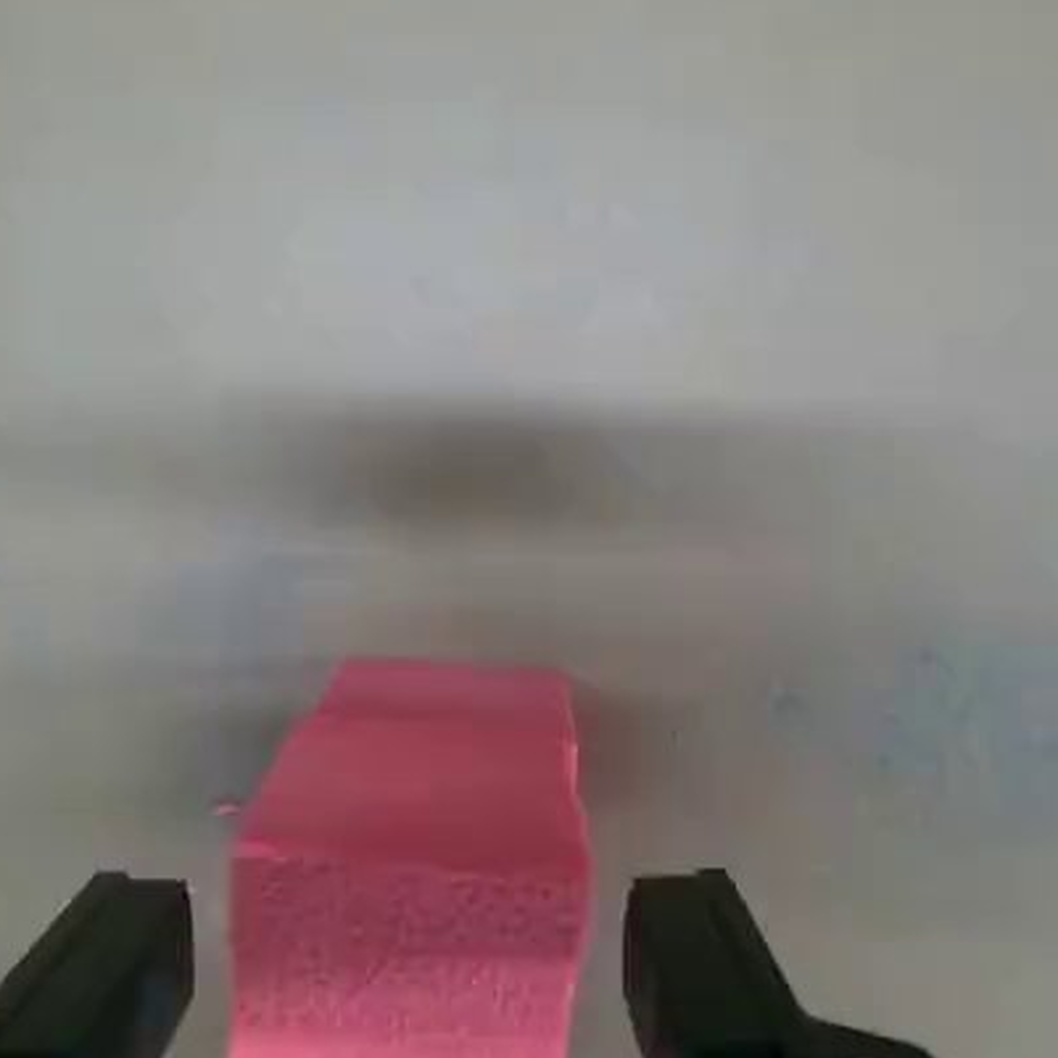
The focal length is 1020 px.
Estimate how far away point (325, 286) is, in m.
0.26
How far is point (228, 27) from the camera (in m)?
0.25
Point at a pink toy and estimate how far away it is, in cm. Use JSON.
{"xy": [410, 864], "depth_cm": 17.0}
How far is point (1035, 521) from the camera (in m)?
0.28
